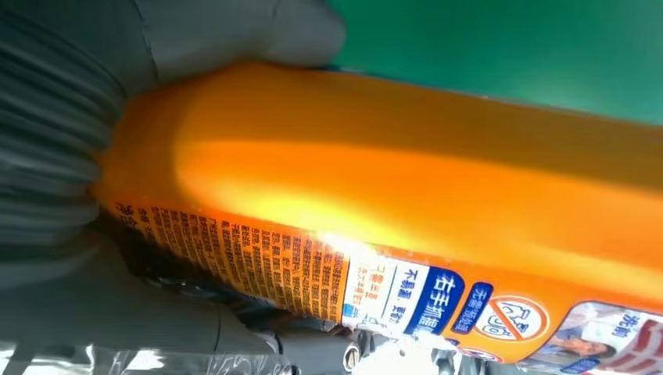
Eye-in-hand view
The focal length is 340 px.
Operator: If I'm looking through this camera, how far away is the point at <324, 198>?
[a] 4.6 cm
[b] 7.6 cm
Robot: b
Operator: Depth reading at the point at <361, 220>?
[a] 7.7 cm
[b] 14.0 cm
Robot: a
